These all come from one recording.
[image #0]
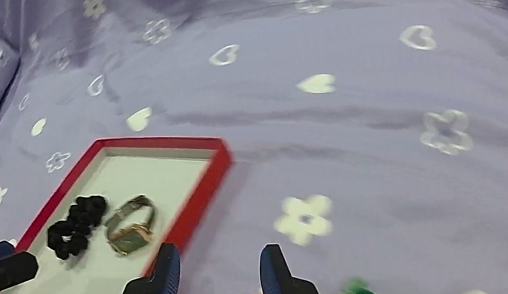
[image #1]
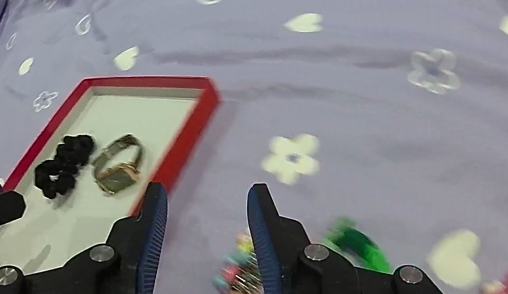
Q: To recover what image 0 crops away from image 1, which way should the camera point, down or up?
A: down
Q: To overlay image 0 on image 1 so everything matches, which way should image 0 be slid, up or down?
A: up
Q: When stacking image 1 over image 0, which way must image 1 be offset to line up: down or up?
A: down
